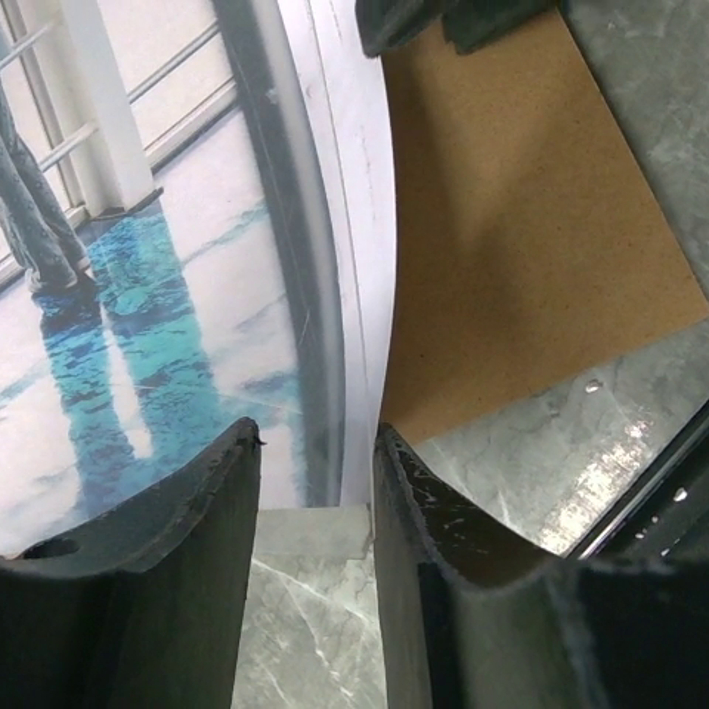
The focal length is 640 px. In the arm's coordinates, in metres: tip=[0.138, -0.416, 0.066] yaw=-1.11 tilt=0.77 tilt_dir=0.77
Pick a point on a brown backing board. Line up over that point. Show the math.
Brown backing board: at (544, 276)
Spot straight below the gripper: (363, 393)
Offset right in the picture ≈ 0.050 m
Offset up in the picture ≈ 0.035 m
Picture right, in the arm's axes = (cos(yaw), sin(yaw)) = (cos(-1.11), sin(-1.11)) = (0.445, -0.896)
Picture up, in the arm's axes = (-sin(yaw), cos(yaw)) = (0.896, 0.445)
Move = offset right * picture right + offset up * picture up = 0.050 * (0.445, -0.896) + 0.035 * (0.896, 0.445) = (0.054, -0.029) m
Goal = tip + move = (0.138, -0.416) + (0.054, -0.029) = (0.192, -0.445) m
Length of the move = sqrt(0.054^2 + (-0.029)^2) = 0.061 m
Lined up already (within 0.02 m)? 0.061 >= 0.02, so no
